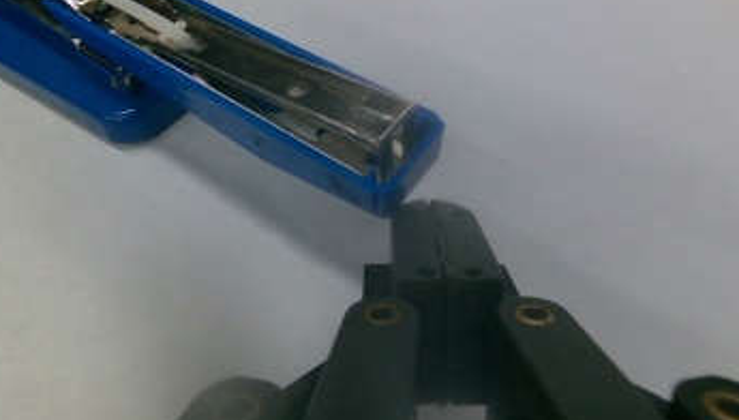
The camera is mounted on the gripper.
Point x=103, y=305 sits 0.117 m from the camera.
In camera coordinates, point x=388, y=95 has a depth of 0.097 m.
Seen from the camera, point x=39, y=112 lies at a depth of 0.150 m.
From the viewpoint of this photo, point x=245, y=234 is 0.126 m away.
The range from the camera to point x=470, y=243 is 0.086 m.
The real-world distance between point x=245, y=234 and point x=403, y=399 is approximately 0.084 m.
The vector from point x=103, y=305 to point x=39, y=112 has a length of 0.074 m.
